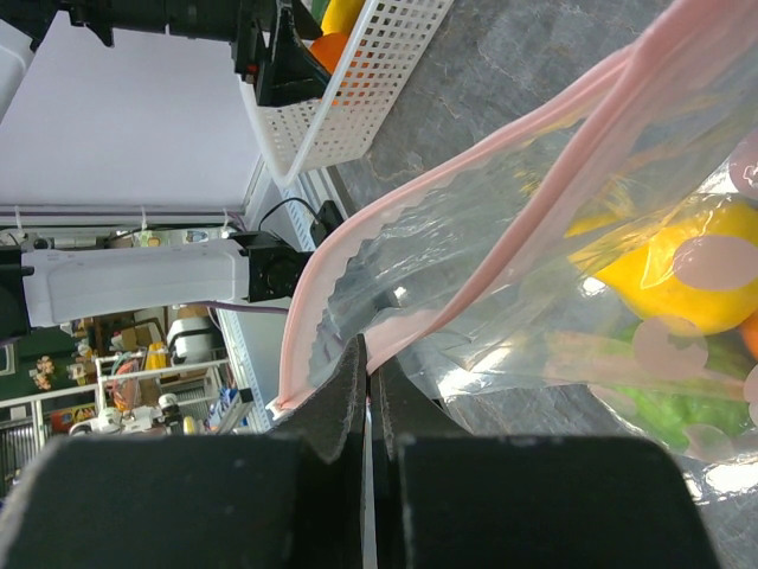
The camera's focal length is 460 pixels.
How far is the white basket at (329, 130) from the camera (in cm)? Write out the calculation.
True size: about 22.9 cm
Edges: (261, 147), (436, 30)
Apparent size = sqrt((436 - 261)^2 + (147 - 30)^2) = 211 px
Depth = focal length * true size / apparent size = 460 * 22.9 / 211 = 49.9 cm
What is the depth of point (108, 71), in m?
0.58
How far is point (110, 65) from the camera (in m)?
0.57
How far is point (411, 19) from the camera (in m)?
0.41
